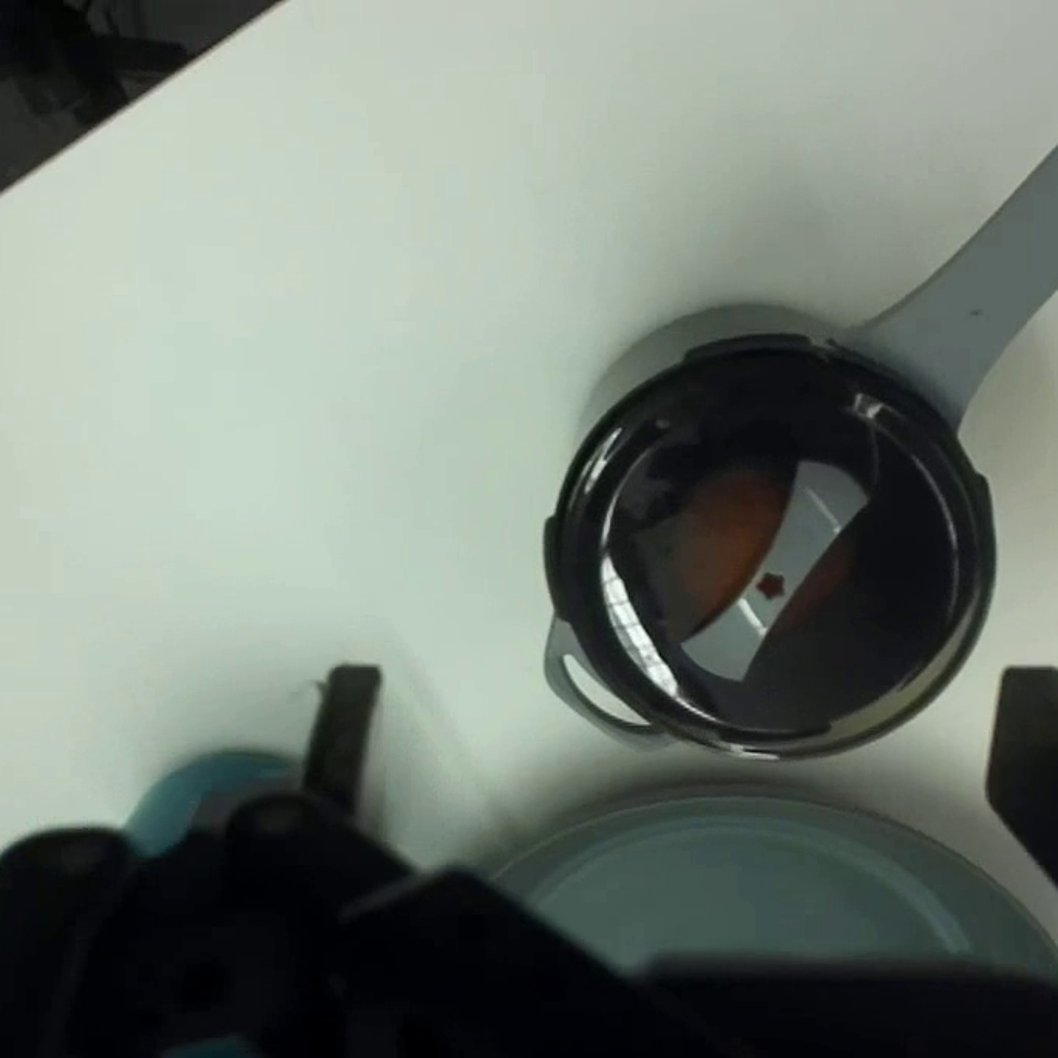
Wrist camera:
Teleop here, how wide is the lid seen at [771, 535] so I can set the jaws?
117 mm

